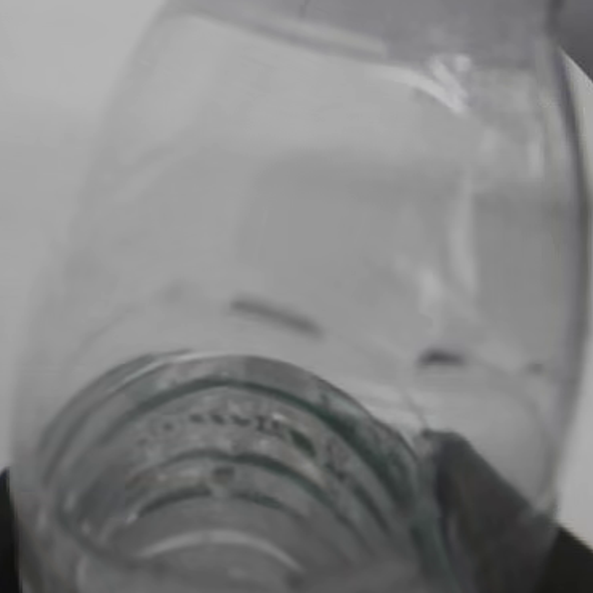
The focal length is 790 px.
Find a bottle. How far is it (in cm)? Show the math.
Position in the image: (354, 221)
Endpoints: (44, 286), (587, 286)
Size in pixels = 587 - 44 = 543 px
True size: about 20.9 cm
Depth = focal length * true size / size in pixels = 790 * 20.9 / 543 = 30.4 cm
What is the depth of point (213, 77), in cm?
43.5
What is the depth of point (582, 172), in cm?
40.3
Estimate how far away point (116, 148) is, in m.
0.354
